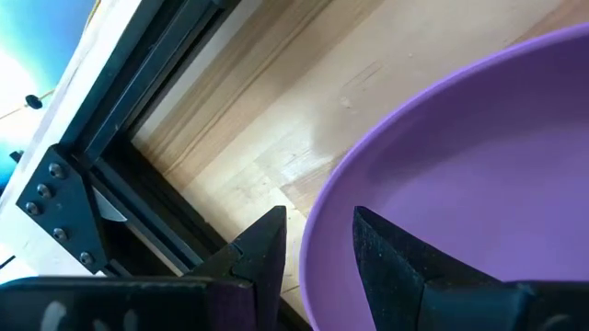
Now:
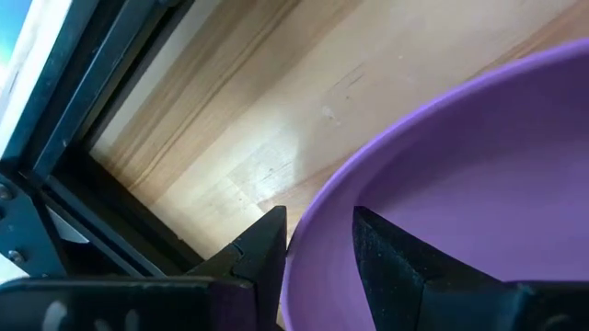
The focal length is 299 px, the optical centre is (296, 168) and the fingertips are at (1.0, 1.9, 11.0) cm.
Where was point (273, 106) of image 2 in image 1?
[298, 98]
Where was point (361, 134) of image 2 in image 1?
[371, 121]
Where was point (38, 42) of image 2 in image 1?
[100, 41]
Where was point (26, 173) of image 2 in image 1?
[78, 155]
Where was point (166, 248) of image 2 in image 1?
[195, 229]
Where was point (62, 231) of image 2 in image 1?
[103, 210]
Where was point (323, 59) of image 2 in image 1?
[344, 55]
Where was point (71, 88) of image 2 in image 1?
[128, 78]
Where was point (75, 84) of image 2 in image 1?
[132, 74]
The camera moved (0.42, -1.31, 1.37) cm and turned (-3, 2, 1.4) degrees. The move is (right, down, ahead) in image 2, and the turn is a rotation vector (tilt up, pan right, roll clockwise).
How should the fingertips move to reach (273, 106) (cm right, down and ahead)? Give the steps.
In image 1: (298, 98)
Lens distortion: small
Corrected for the turn = (298, 98) rotated by (3, -2, -1.4) degrees = (286, 81)
Shift in y = 81 - 106 = -25 px
Pixels from centre = 81 - 168 = -87 px
Depth = (focal length · move down - pixels from centre · move ahead) / shift = (299 · (-1.31) - (-87) · 1.37) / (-25) = (-391.69 - (-119.19)) / (-25) = -272.5 / (-25) = 10.9 cm
Right of the camera = (x - centre x) · depth / focal length = (273 - 296) · 10.9 / 299 = -0.8 cm
Down from the camera = (y - centre y) · depth / focal length = (106 - 168) · 10.9 / 299 = -2.3 cm
From the fingertips = (right, down, depth) - fingertips = (-0.8, -2.3, 10.9) - (1.0, 1.9, 11.0) = (-1.8, -4.2, -0.1) cm
Is that point where the fingertips would close? no
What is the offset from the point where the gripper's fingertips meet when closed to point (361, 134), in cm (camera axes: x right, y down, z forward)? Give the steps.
In image 1: (371, 121)
Lens distortion: small
Corrected for the turn = (371, 121) rotated by (3, -2, -1.4) degrees = (359, 104)
Shift in y = 104 - 134 = -30 px
Pixels from centre = 104 - 168 = -64 px
Depth = (focal length · move down - pixels from centre · move ahead) / shift = (299 · (-1.31) - (-64) · 1.37) / (-30) = (-391.69 - (-87.68)) / (-30) = -304.01 / (-30) = 10.1 cm
Right of the camera = (x - centre x) · depth / focal length = (361 - 296) · 10.1 / 299 = 2.2 cm
Down from the camera = (y - centre y) · depth / focal length = (134 - 168) · 10.1 / 299 = -1.1 cm
From the fingertips = (right, down, depth) - fingertips = (2.2, -1.1, 10.1) - (1.0, 1.9, 11.0) = (1.2, -3.0, -0.9) cm
Is that point where the fingertips would close? no
